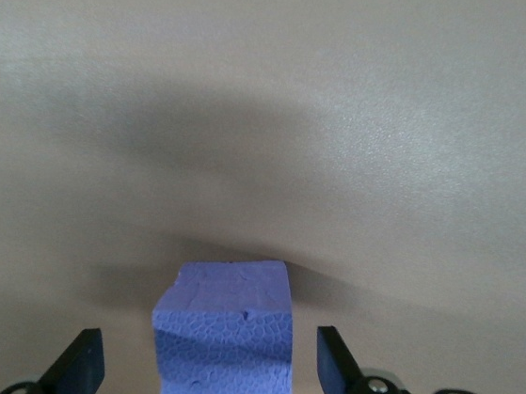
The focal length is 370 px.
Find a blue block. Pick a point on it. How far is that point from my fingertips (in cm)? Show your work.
Where the fingertips would meet: pixel (210, 333), depth: about 16.4 cm
Blue block: pixel (223, 325), depth: about 14.1 cm
Forward = object depth - fingertip depth = 14.1 - 16.4 = -2.3 cm
Right of the fingertips: about 0.7 cm
Down from the fingertips: about -1.1 cm
Straight-line distance = sqrt(forward^2 + right^2 + down^2) = sqrt((-2.3)^2 + 0.7^2 + (-1.1)^2) = 2.6 cm
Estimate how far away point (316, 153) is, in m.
0.186
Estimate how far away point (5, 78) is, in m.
0.203
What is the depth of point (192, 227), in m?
0.203
